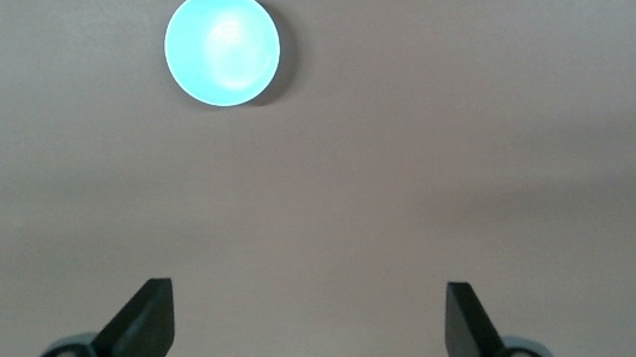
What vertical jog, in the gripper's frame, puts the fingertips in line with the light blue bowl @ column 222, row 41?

The up/down move of the end effector in its own frame that lines it up with the light blue bowl @ column 222, row 41 is 10.7 centimeters up.

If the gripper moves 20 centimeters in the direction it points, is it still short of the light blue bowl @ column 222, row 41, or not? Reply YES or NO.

YES.

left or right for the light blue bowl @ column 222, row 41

To line up with the light blue bowl @ column 222, row 41, the gripper must shift left.

